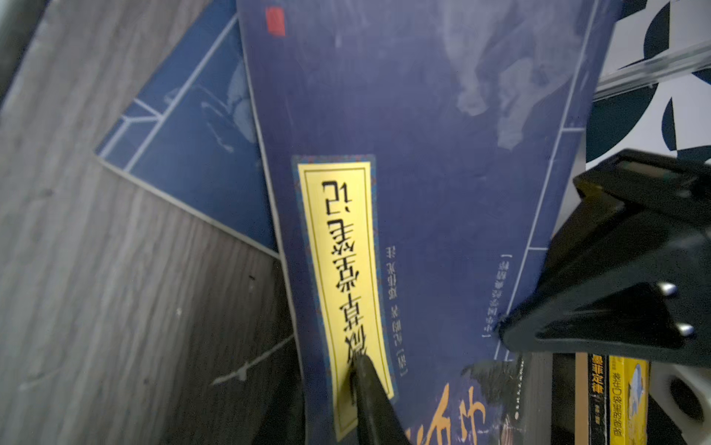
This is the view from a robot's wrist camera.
**Question:** need to line the fingers up with the book at (423,105), which way, left or right?
**Answer:** right

**Question:** How much space is there between your fingertips and the yellow label at (337,193) (centimetres)? Roughly is fine. Write numbers in words.
**Answer:** six centimetres

**Question:** wrist view, how much up or down to line the jaws with the book at (423,105) (centimetres)? Roughly is fine. Write numbers in words.
**Answer:** eight centimetres up

**Question:** Does the TCP fall short of the book at (423,105) after 2 centimetres along its heading? Write 1 for yes and 0 for no.
**Answer:** 1

